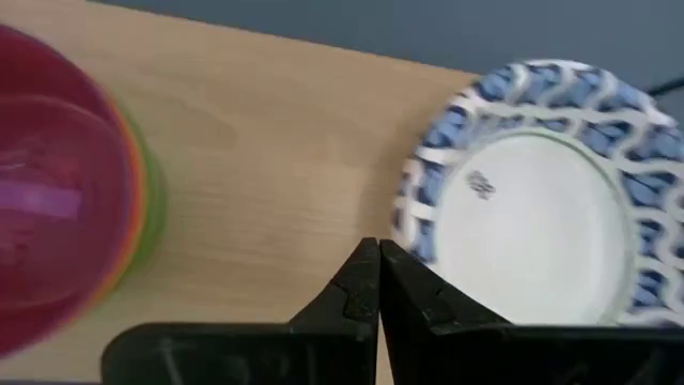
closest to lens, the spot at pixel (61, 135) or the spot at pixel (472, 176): the spot at pixel (61, 135)
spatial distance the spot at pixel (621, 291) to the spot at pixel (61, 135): 32 centimeters
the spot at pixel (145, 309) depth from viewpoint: 18 centimeters
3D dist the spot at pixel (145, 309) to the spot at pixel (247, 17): 19 centimeters
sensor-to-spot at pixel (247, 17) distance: 24 centimeters
